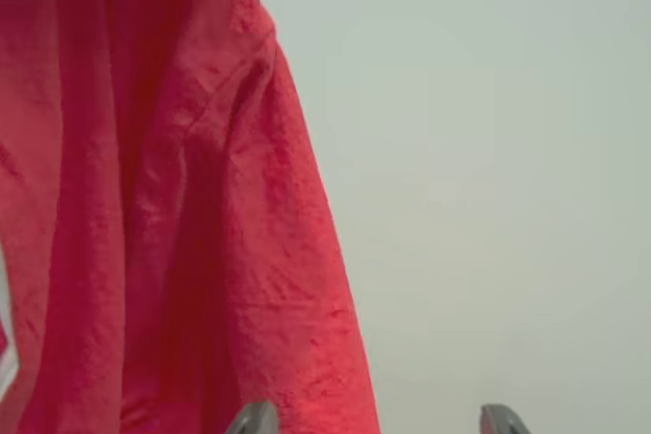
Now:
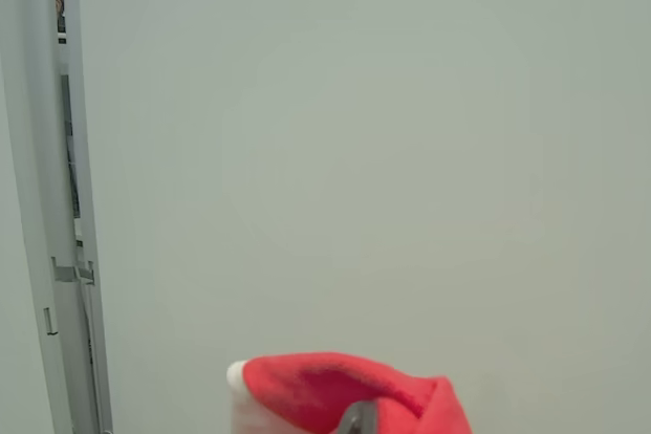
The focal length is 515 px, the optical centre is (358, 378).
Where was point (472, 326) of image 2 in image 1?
[409, 238]
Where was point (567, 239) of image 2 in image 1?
[493, 151]
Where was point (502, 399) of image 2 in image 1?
[438, 308]
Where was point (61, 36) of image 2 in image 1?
out of view
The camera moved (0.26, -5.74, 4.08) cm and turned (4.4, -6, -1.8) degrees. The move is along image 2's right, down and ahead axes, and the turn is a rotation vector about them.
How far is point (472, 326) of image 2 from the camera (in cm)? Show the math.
Match in image 1: (409, 238)
Lens distortion: small
With the camera's turn undone = (409, 238) rotated by (-4.4, 6, 1.8) degrees = (467, 280)
Shift in y = 280 - 326 = -46 px
Pixels from centre = 280 - 378 = -98 px
Depth = (focal length * move down - pixels from centre * move ahead) / shift = (515 * (-5.74) - (-98) * 4.08) / (-46) = (-2956.1 - (-399.84)) / (-46) = -2556.26 / (-46) = 55.6 cm
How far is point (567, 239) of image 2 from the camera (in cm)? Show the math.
Match in image 1: (493, 151)
Lens distortion: small
With the camera's turn undone = (493, 151) rotated by (-4.4, 6, 1.8) degrees = (554, 195)
Shift in y = 195 - 239 = -44 px
Pixels from centre = 195 - 378 = -183 px
Depth = (focal length * move down - pixels from centre * move ahead) / shift = (515 * (-5.74) - (-183) * 4.08) / (-44) = (-2956.1 - (-746.64)) / (-44) = -2209.46 / (-44) = 50.2 cm
